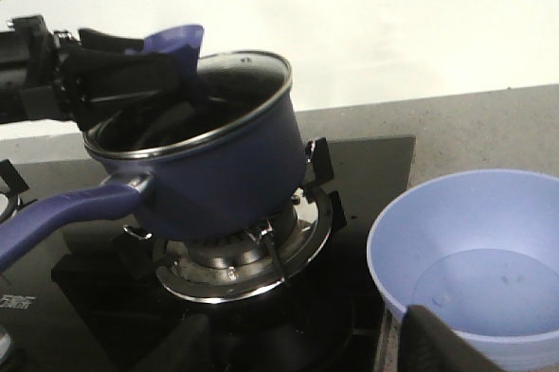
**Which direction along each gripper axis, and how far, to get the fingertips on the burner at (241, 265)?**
5.4cm left, 11.1cm down, 26.6cm forward.

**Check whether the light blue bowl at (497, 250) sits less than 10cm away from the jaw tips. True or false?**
False.

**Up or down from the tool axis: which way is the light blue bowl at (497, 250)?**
Down.

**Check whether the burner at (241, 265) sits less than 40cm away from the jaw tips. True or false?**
True.

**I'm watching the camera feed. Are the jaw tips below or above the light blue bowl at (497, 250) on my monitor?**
Below.

